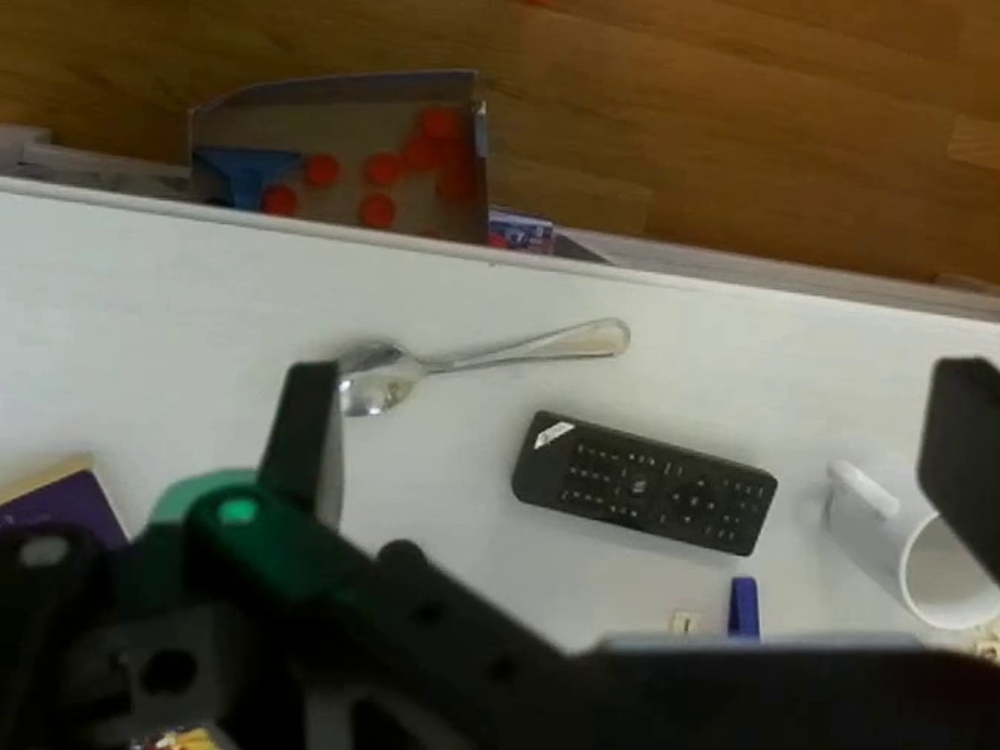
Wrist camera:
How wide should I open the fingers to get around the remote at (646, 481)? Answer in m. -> 0.057
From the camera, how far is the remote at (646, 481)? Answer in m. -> 0.654
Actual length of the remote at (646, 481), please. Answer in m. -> 0.158
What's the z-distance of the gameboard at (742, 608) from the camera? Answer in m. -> 0.699
